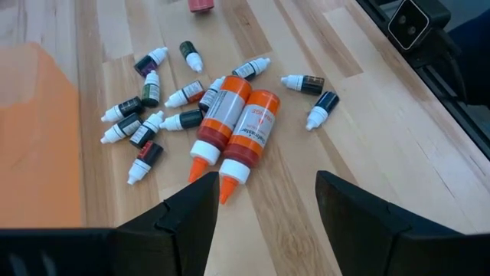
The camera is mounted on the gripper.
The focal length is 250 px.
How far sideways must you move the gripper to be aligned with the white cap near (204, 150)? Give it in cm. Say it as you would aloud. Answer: Left: five centimetres
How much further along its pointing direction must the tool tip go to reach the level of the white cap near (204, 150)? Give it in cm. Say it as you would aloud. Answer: Twelve centimetres
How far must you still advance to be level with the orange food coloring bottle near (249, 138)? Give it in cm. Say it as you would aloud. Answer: Twelve centimetres
